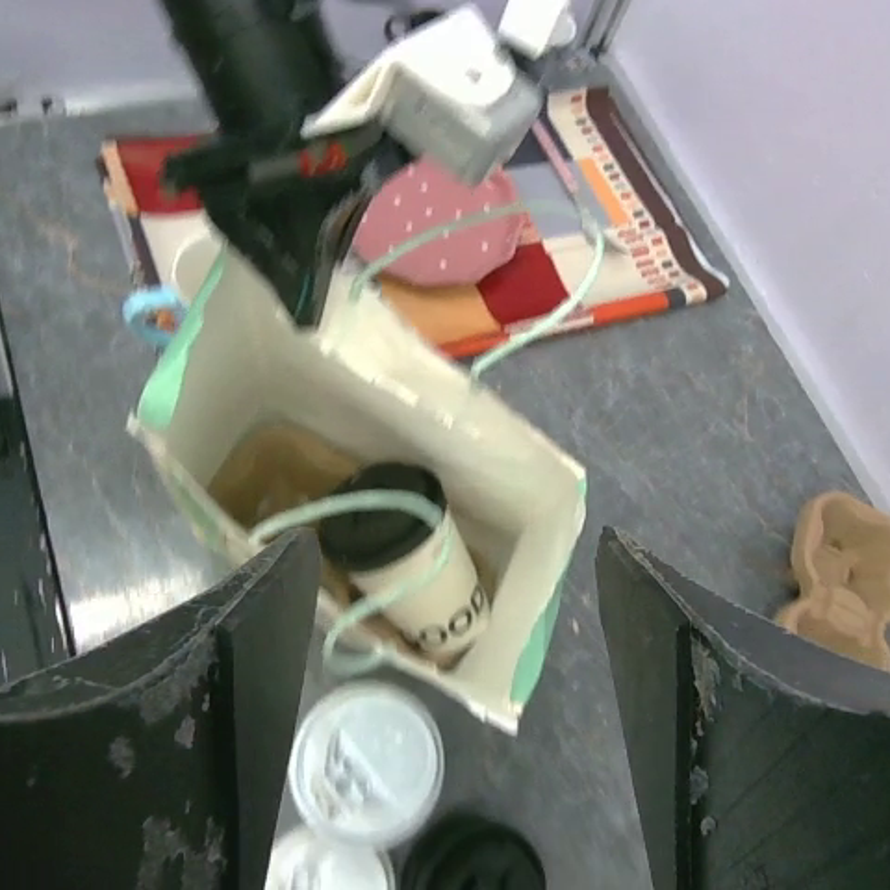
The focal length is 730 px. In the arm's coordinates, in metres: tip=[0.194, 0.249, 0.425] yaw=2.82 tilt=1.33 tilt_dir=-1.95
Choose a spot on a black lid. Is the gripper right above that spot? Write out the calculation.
Black lid: pixel (468, 851)
Where the gripper would land: (329, 712)
Offset right in the picture ≈ 0.095 m
Offset up in the picture ≈ -0.076 m
Picture right, in the arm's axes = (cos(yaw), sin(yaw)) = (cos(2.82), sin(2.82)) = (-0.949, 0.316)
Picture up, in the arm's axes = (-sin(yaw), cos(yaw)) = (-0.316, -0.949)
Move = offset right × picture right + offset up × picture up = 0.095 × (-0.949, 0.316) + (-0.076) × (-0.316, -0.949) = (-0.066, 0.102) m
Target = tip + move = (0.194, 0.249) + (-0.066, 0.102) = (0.128, 0.351) m
Distance to move = √((-0.066)² + 0.102²) = 0.121 m
Lined up (within 0.02 m)? 0.121 ≥ 0.02, so no
